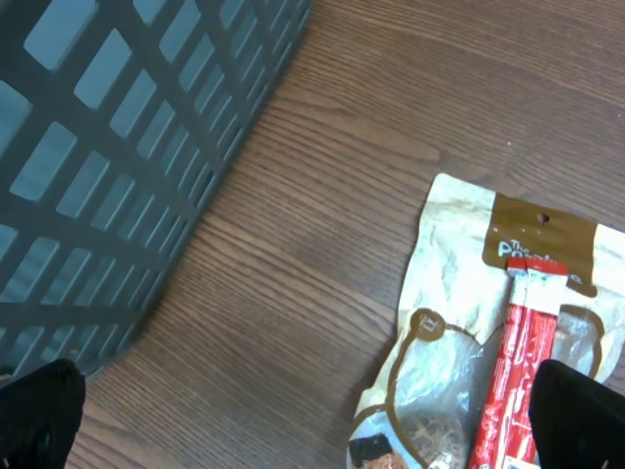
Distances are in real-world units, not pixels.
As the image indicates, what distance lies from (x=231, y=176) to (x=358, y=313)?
5.55 inches

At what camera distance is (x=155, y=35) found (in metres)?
0.151

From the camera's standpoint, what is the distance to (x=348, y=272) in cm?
30.3

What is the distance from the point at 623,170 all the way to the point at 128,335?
1.171ft

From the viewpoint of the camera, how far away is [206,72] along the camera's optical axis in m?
0.197

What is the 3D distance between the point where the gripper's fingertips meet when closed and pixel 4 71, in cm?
10.6

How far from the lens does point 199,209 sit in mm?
275

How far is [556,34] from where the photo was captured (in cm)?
33.3

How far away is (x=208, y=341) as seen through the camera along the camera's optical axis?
0.300 meters

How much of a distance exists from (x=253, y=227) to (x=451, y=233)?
0.142 m

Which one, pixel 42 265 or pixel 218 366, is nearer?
pixel 42 265

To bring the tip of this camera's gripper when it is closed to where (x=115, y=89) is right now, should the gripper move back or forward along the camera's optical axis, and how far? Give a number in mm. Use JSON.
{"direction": "forward", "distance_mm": 47}

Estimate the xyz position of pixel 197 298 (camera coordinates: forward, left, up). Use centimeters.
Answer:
(30.7, 8.5, -4.7)

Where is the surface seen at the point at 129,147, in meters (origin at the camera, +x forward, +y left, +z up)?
(0.167, 0.073, 0.035)

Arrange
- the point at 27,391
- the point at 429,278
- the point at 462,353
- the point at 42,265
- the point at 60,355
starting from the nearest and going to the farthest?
the point at 27,391
the point at 42,265
the point at 60,355
the point at 462,353
the point at 429,278

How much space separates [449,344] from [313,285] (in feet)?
0.324

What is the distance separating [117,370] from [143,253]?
12.6cm

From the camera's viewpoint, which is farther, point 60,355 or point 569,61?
point 569,61

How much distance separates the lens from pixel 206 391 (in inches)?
11.52

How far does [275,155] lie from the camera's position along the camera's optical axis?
327 mm

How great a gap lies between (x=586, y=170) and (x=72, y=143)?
0.324 m

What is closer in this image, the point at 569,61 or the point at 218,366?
the point at 218,366

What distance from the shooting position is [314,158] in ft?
1.064

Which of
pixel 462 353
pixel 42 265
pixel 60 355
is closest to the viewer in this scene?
pixel 42 265

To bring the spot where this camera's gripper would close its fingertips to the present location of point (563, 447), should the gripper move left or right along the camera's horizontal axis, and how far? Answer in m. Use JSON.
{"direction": "right", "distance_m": 0.051}

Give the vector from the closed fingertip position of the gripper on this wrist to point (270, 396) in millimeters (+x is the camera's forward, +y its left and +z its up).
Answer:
(193, 25, -77)

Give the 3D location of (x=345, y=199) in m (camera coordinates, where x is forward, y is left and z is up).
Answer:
(0.315, -0.024, 0.025)
